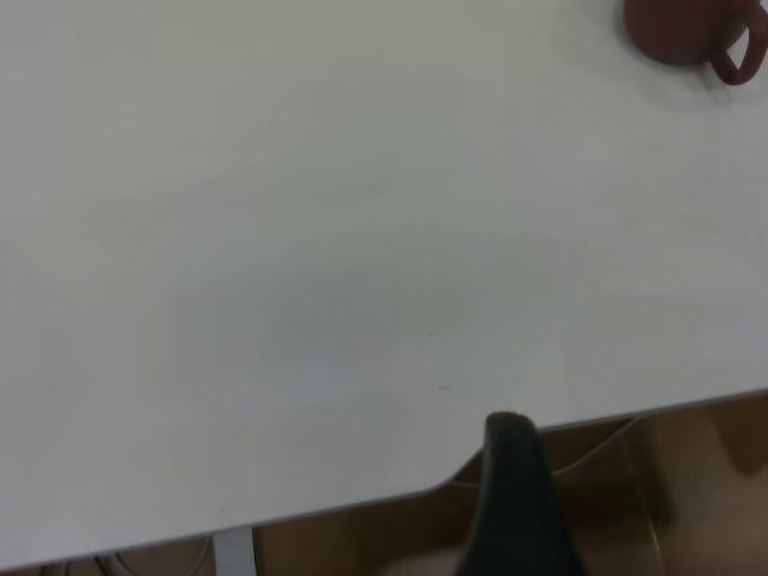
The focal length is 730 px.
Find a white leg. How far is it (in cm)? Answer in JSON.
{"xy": [235, 552], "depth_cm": 136.0}
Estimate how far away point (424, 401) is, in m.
0.481
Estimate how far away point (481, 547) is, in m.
0.089
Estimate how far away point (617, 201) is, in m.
0.531
